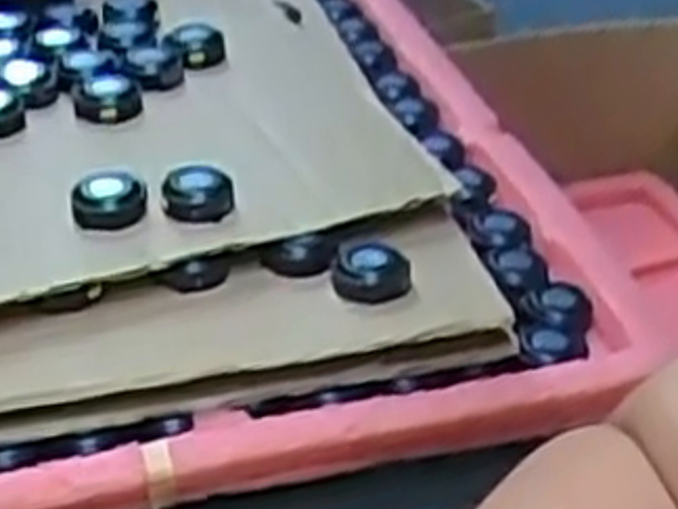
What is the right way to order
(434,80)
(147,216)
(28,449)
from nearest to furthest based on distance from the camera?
(28,449)
(147,216)
(434,80)

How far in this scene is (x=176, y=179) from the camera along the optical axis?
22.68 inches

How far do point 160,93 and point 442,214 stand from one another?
147 millimetres

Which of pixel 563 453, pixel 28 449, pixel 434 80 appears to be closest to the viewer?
pixel 563 453

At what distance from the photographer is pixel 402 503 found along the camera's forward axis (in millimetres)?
529

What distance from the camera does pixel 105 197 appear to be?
0.565 metres

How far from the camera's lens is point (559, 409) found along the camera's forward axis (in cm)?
53.5

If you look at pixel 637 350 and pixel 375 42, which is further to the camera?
pixel 375 42

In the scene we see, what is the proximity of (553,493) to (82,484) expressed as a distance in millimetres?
186

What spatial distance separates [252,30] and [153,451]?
0.942ft

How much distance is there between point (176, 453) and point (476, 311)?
132mm

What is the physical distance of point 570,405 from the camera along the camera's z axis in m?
0.535

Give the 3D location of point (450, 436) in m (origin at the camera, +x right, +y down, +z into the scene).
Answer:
(0.043, 0.070, 0.529)

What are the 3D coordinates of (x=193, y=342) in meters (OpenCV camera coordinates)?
(-0.055, 0.034, 0.527)

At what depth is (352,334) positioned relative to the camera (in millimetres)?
533

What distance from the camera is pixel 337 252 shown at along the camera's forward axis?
0.561 m

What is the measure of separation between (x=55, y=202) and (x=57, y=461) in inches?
5.62

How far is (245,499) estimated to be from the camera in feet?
1.677

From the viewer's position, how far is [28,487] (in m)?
0.483

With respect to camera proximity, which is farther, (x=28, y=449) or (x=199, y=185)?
(x=199, y=185)

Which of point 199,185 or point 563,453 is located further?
point 199,185

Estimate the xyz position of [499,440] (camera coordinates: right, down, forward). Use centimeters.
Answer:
(6.2, 7.3, 53.4)

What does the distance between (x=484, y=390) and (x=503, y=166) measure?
180 millimetres
